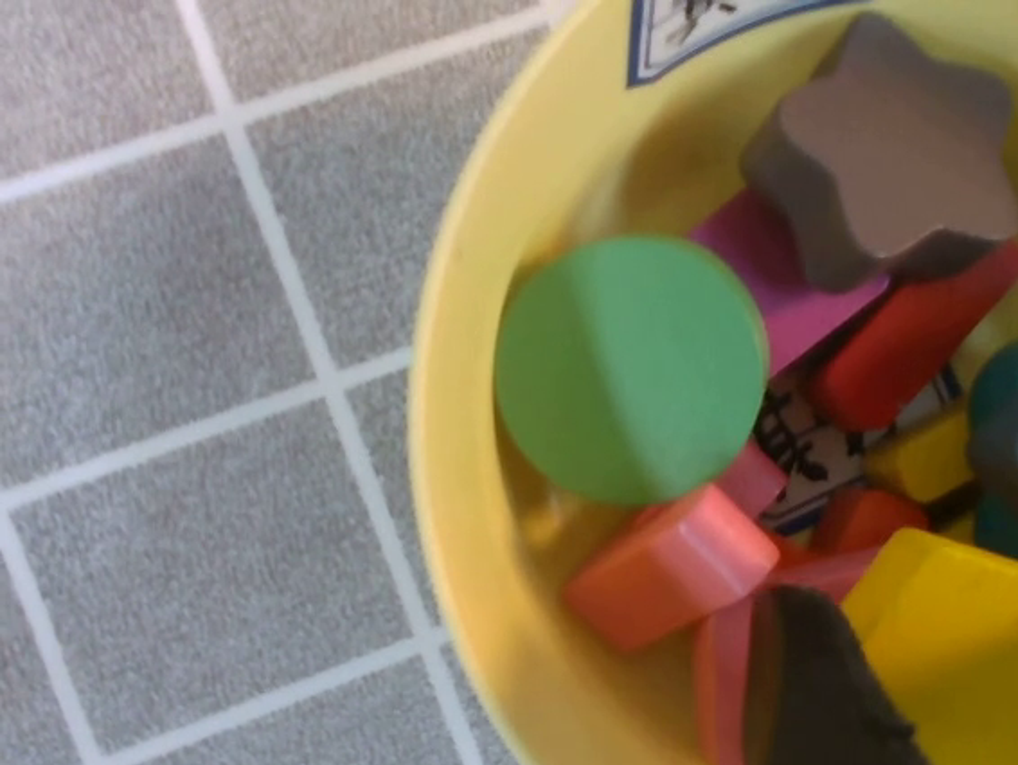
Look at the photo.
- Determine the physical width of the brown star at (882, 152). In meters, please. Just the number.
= 0.032
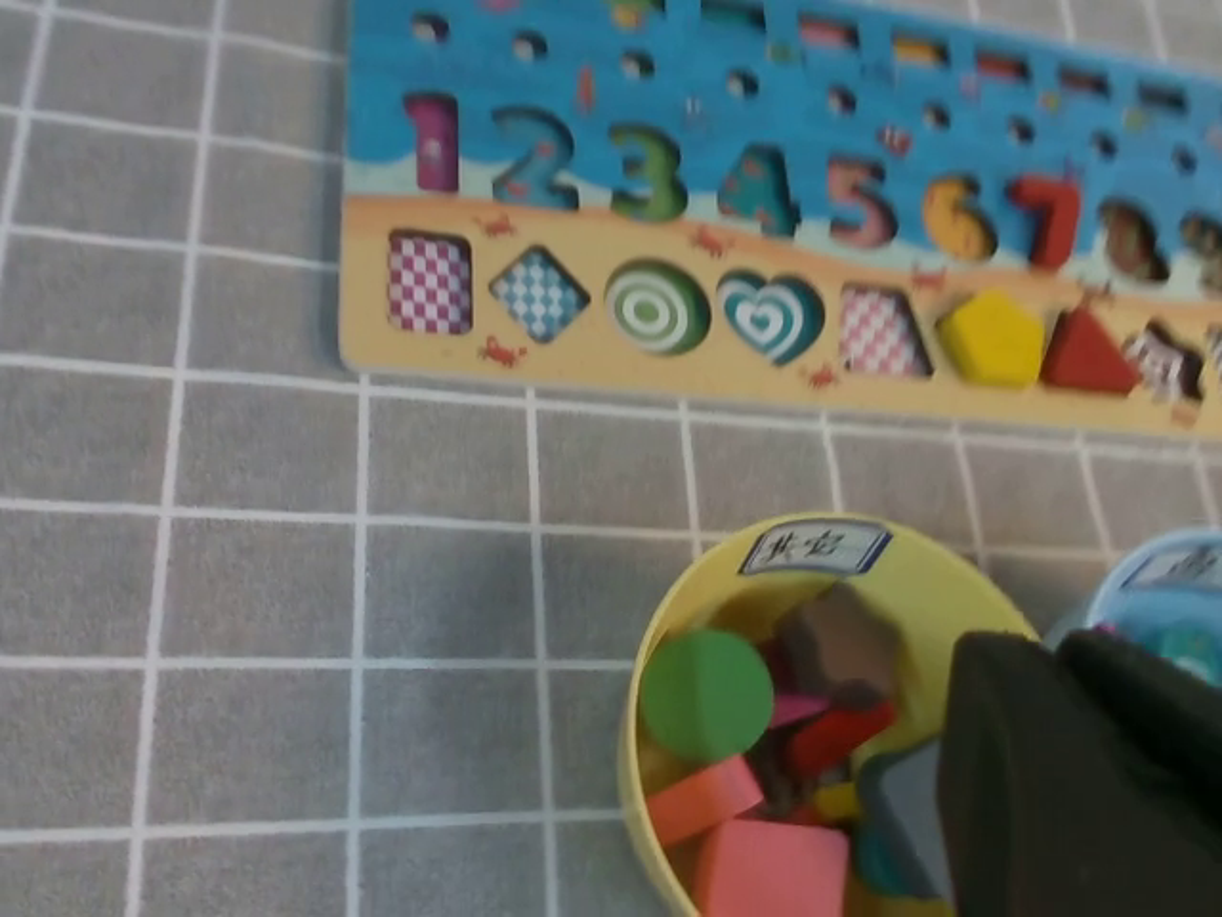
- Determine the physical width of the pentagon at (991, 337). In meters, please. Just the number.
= 0.035
